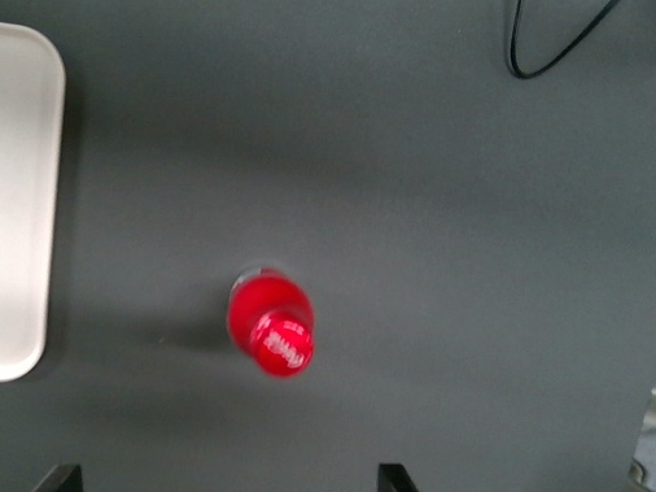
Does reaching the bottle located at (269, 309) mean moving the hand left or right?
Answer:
right
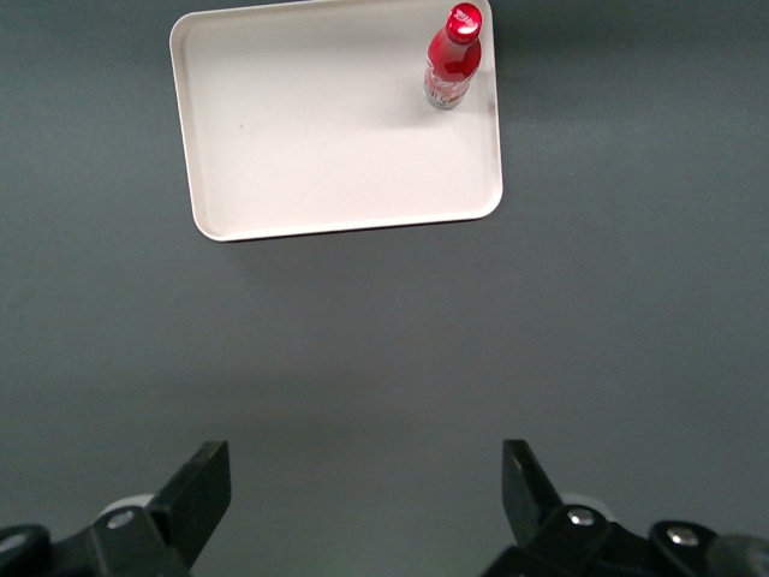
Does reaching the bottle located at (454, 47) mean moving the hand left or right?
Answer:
right
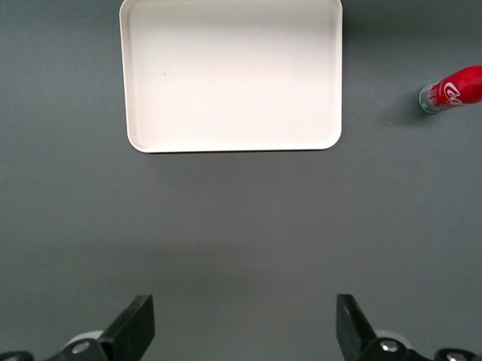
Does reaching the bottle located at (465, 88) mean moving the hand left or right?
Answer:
right
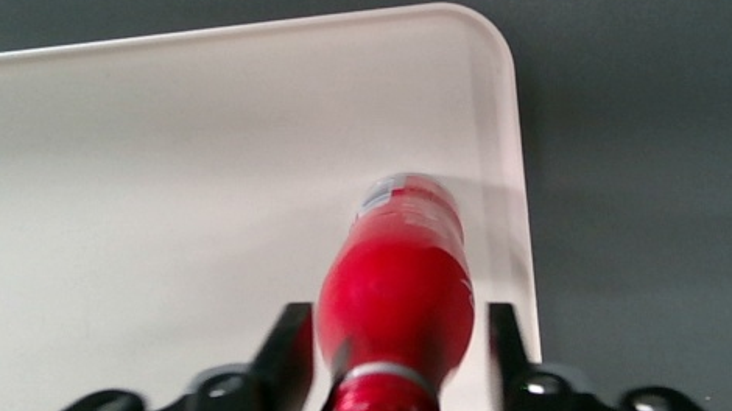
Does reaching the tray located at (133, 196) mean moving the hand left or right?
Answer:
left
